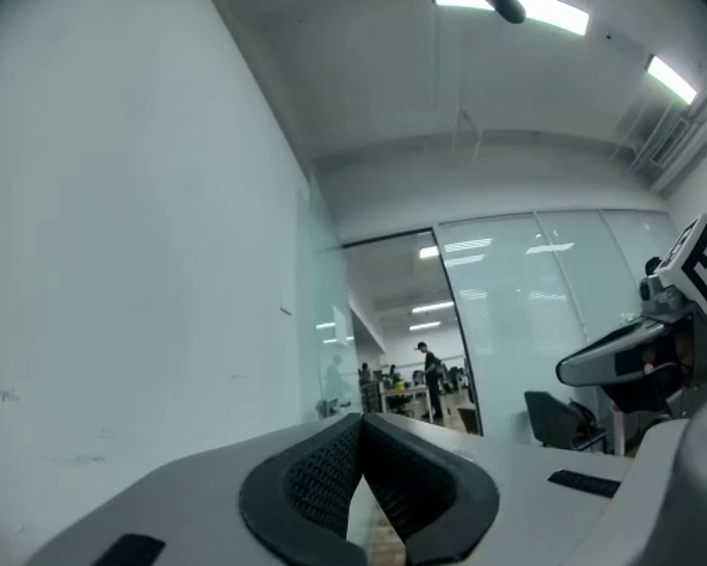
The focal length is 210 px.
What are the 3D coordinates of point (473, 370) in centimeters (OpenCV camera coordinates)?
(92.6, 64.9, 140.4)

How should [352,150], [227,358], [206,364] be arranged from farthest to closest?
[352,150], [227,358], [206,364]

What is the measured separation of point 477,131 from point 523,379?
8.609 ft

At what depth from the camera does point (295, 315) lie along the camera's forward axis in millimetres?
958

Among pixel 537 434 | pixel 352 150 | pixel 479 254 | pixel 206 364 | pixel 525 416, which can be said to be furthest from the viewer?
pixel 352 150

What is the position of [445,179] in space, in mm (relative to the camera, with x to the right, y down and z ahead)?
(979, -1144, 2113)

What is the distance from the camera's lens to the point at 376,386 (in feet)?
13.272

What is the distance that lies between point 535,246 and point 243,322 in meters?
2.378

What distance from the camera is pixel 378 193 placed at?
2.204 meters

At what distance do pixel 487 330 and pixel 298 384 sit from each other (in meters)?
1.487

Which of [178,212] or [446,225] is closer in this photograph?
[178,212]

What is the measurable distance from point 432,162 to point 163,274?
2662 mm

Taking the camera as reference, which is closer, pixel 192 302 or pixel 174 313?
pixel 174 313

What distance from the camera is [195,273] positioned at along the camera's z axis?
1.507 ft

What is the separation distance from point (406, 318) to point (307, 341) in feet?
14.344

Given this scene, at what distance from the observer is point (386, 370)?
4.672m

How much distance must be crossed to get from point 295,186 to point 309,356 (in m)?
1.042

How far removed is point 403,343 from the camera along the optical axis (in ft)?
15.990

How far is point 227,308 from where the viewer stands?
1.796 ft

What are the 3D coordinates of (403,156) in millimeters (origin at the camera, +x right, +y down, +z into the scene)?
(581, -1516, 2346)

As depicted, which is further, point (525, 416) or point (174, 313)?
point (525, 416)

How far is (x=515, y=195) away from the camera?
1880 millimetres

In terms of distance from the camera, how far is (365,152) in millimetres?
2296
